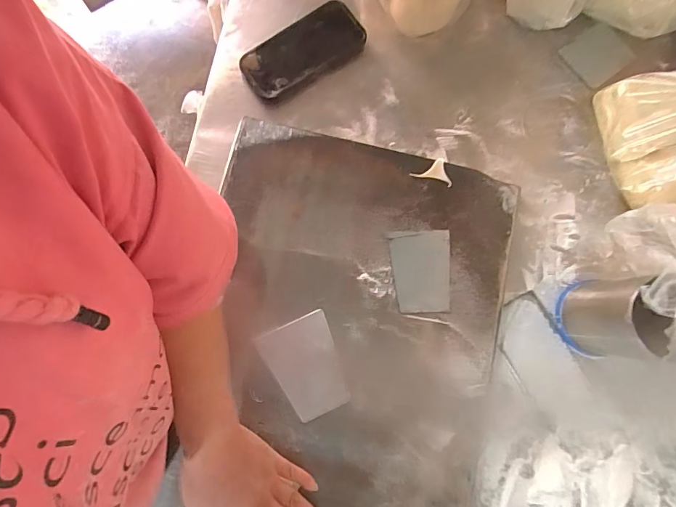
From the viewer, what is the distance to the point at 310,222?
0.509m

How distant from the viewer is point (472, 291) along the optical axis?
0.512m

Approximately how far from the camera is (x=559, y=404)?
521mm

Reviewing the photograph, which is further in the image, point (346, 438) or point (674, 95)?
point (674, 95)

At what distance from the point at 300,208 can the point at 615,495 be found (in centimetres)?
48.9

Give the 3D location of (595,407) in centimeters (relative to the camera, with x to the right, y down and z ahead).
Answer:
(30.1, 18.2, 52.4)

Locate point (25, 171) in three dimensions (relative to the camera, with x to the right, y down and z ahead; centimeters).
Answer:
(-11.8, -3.1, 14.4)

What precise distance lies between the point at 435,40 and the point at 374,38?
0.086m

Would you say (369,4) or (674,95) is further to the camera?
(369,4)

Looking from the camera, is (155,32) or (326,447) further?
(155,32)

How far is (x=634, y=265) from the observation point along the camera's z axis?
0.527 meters

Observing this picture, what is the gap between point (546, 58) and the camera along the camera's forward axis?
611 mm

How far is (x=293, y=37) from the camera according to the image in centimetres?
57.0

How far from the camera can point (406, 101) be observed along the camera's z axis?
577 millimetres

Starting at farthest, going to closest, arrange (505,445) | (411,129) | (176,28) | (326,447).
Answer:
(176,28) > (411,129) > (505,445) > (326,447)

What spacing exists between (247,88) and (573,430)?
1.947 ft

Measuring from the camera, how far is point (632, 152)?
0.535 meters

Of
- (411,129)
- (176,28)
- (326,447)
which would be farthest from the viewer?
(176,28)

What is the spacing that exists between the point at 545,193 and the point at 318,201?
0.966 feet

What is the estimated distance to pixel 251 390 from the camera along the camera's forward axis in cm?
46.0

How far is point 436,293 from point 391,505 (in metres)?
0.240

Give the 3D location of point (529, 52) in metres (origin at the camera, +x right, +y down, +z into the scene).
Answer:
(0.264, -0.281, 0.609)

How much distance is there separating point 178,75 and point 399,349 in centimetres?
134.0
